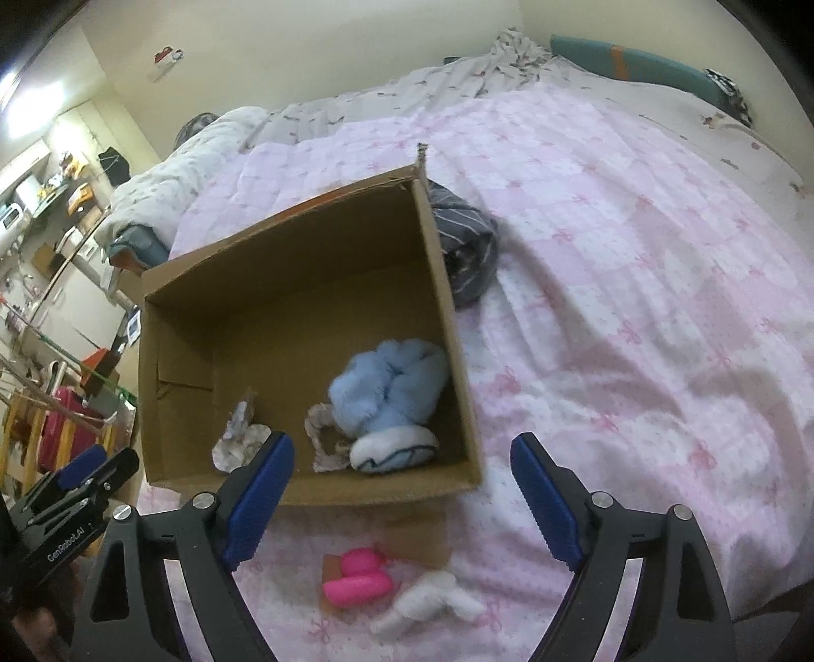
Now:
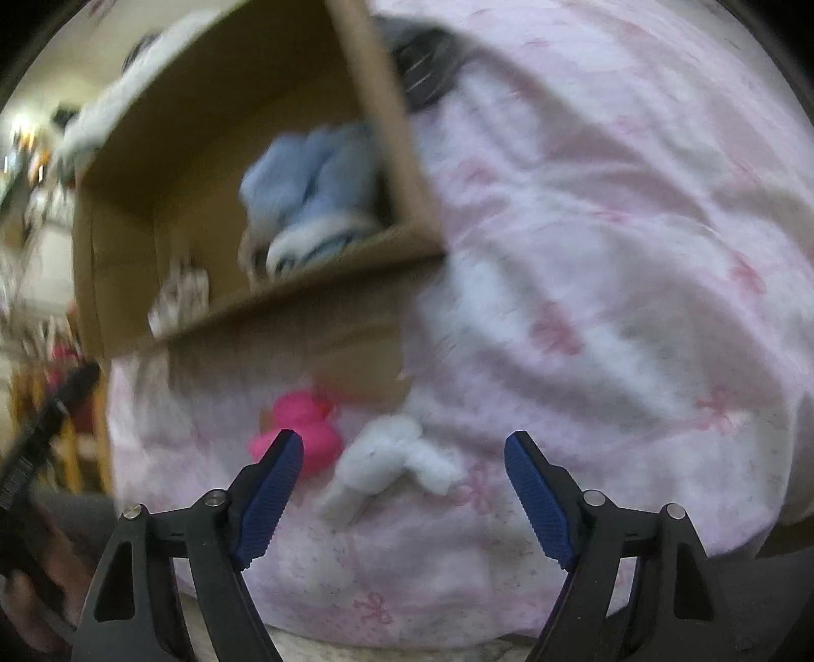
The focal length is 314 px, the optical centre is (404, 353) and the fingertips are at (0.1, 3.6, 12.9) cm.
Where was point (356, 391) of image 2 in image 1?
[411, 554]
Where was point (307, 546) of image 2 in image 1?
[356, 653]
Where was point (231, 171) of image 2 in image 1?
[302, 331]
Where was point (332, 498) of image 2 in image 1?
[388, 622]
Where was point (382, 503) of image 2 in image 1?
[423, 627]
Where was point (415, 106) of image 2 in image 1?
[460, 304]
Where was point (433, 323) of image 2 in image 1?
[470, 512]
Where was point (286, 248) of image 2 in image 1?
[368, 454]
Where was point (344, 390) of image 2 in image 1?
[401, 554]
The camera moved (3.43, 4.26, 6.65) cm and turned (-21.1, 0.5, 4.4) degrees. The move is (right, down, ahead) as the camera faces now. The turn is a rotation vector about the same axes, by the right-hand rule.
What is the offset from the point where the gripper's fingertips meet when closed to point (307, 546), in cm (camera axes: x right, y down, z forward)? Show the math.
Same point in image 1: (356, 653)
Lens distortion: too large to triangulate
Estimated depth ≈ 15.1 cm
Right of the camera ≈ -5.7 cm
Down from the camera ≈ 11.2 cm
Offset = (right, down, depth) − fingertips = (-5.7, 11.2, 15.1) − (0.1, 3.6, 12.9) = (-5.8, 7.6, 2.2) cm
Would the fingertips close on that exact spot? no
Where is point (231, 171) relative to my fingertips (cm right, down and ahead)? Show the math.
Same point in image 1: (302, 331)
Lens distortion: too large to triangulate
Estimated depth ≈ 19.5 cm
Right of the camera ≈ -14.1 cm
Down from the camera ≈ -14.8 cm
Offset = (right, down, depth) − fingertips = (-14.1, -14.8, 19.5) − (0.1, 3.6, 12.9) = (-14.2, -18.4, 6.6) cm
Would the fingertips close on that exact spot? no
